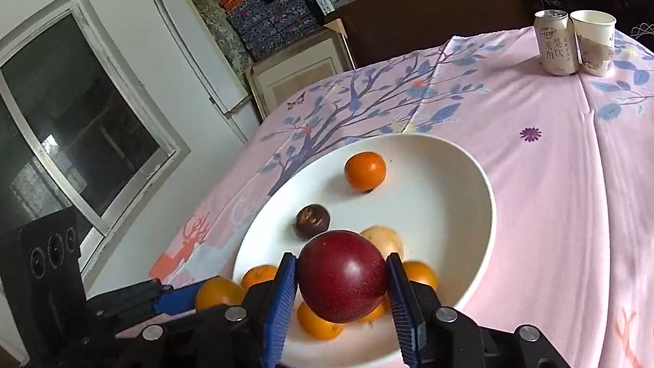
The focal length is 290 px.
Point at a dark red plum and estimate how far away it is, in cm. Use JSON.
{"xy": [343, 276], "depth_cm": 11.1}
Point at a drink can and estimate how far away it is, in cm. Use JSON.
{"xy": [556, 43], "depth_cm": 27.3}
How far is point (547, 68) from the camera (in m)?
0.32
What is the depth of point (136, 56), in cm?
102.2
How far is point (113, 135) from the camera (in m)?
1.05
